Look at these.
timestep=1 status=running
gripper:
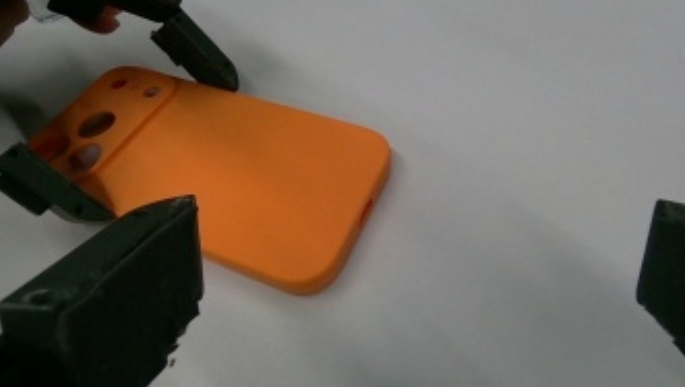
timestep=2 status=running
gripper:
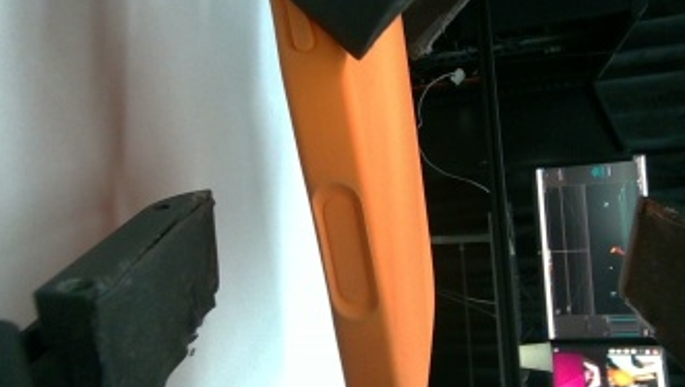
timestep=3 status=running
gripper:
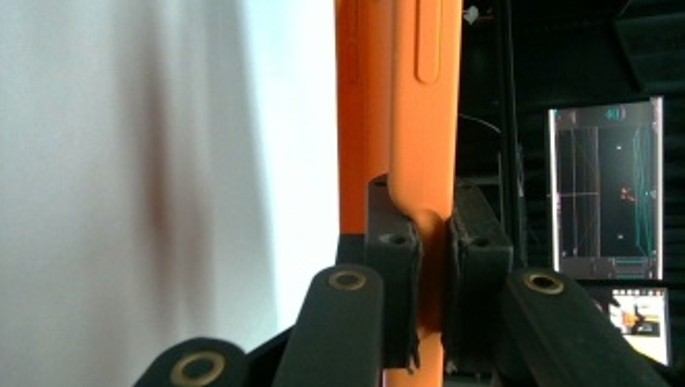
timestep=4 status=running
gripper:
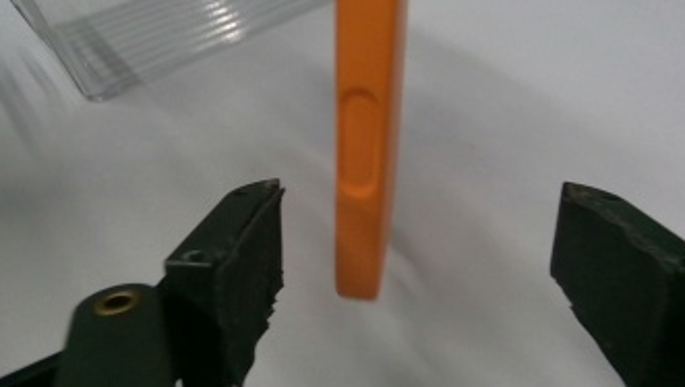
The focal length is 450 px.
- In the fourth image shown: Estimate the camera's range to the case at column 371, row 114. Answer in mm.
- Roughly 90 mm from the viewpoint.
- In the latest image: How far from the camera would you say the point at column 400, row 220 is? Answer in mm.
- 191 mm from the camera.
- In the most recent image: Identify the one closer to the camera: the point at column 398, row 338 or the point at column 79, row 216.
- That's the point at column 398, row 338.
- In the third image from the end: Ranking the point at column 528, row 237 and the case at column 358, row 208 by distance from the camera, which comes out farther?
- I think the point at column 528, row 237.
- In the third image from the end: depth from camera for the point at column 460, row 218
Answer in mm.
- Estimated at 1507 mm.
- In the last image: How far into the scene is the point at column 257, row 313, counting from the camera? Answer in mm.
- I'd estimate 83 mm.
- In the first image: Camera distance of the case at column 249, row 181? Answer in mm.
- Its depth is about 180 mm.
